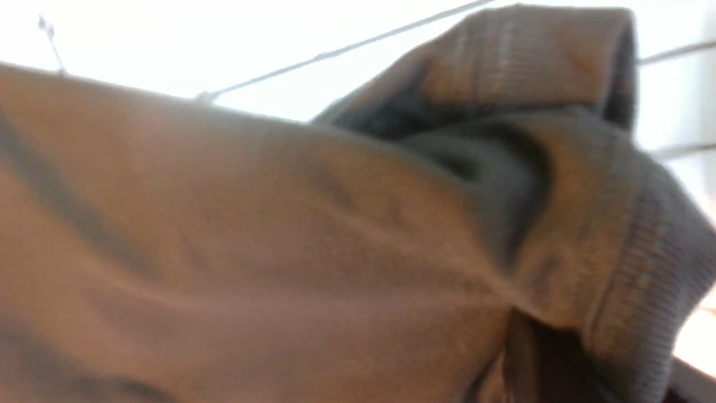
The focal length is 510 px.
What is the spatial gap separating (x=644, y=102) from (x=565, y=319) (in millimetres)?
136

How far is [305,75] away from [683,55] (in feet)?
0.451

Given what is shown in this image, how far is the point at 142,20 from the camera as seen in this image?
0.177 metres

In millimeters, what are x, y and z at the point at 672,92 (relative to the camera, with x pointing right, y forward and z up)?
(113, 189, 44)

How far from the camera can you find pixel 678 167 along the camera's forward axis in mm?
197

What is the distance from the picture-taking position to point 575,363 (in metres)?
0.086

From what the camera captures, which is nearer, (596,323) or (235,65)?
(596,323)

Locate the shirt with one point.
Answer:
(279, 252)

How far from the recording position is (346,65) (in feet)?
0.603

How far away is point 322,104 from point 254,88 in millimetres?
25

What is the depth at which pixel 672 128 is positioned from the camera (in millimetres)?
193

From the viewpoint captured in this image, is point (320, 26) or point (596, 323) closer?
point (596, 323)

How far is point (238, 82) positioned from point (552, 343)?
0.142 metres

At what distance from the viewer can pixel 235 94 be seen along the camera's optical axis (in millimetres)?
187

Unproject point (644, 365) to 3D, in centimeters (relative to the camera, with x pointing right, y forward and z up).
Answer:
(4.5, 8.3, -2.5)

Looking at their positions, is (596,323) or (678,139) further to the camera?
(678,139)

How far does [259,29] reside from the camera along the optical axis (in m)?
0.179

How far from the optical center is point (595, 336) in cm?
8.8
